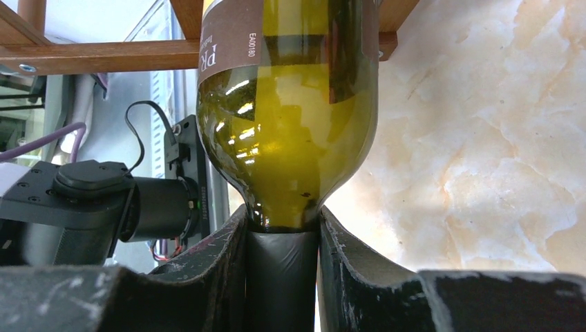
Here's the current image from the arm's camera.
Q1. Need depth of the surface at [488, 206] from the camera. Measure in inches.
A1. 5.9 in

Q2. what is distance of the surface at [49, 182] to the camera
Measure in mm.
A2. 221 mm

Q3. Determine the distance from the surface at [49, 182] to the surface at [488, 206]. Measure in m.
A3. 0.290 m

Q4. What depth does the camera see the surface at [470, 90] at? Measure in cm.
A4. 15.9 cm

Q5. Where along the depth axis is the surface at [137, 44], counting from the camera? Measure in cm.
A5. 17.9 cm

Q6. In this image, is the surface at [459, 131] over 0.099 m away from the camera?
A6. Yes

